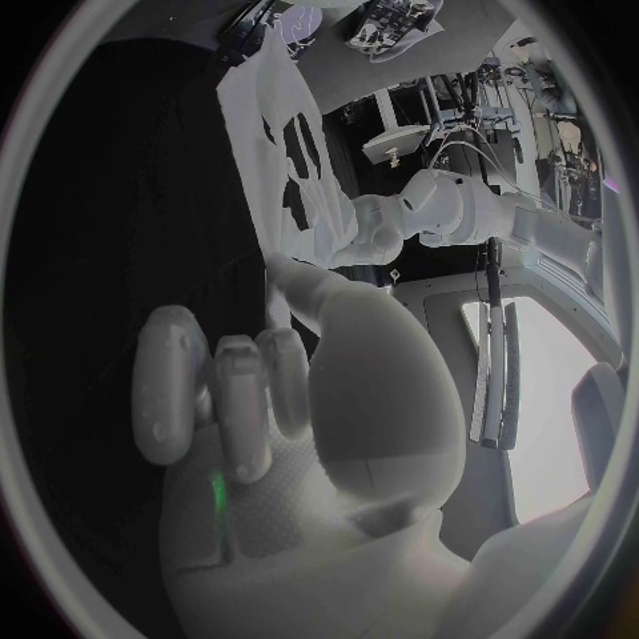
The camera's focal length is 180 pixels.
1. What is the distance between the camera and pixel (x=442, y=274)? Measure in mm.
2154
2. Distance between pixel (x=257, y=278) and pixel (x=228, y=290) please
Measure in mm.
134
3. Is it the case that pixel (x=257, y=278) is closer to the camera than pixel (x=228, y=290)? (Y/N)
N.
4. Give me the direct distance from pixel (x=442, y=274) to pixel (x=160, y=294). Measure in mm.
2888
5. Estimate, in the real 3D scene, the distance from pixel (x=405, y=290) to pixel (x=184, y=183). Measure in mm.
2665
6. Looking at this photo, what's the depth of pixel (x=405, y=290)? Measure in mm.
2424
